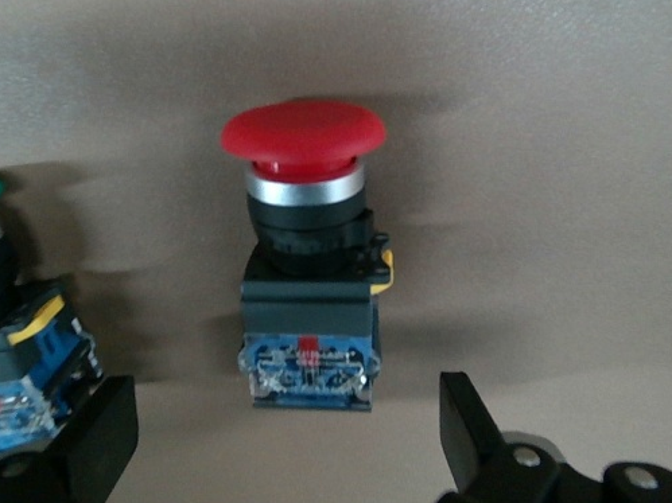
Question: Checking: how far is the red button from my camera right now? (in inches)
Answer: Roughly 5 inches

